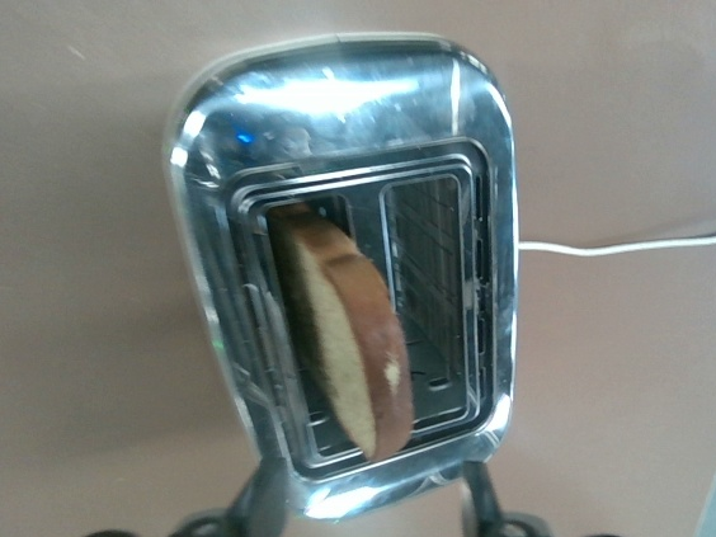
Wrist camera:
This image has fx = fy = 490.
- What horizontal-and-vertical displacement aligns the gripper with the bread (cm)? Answer in a sentence.
- Aligning the claw with the bread in the gripper's own frame takes 1.4 centimeters to the left and 5.1 centimeters up.
- Forward distance along the tool axis, fingertips to the bread (cm)? Answer in a sentence.
- Depth-wise, along the approach, the bread lies in front of the fingers by 3.3 centimeters.
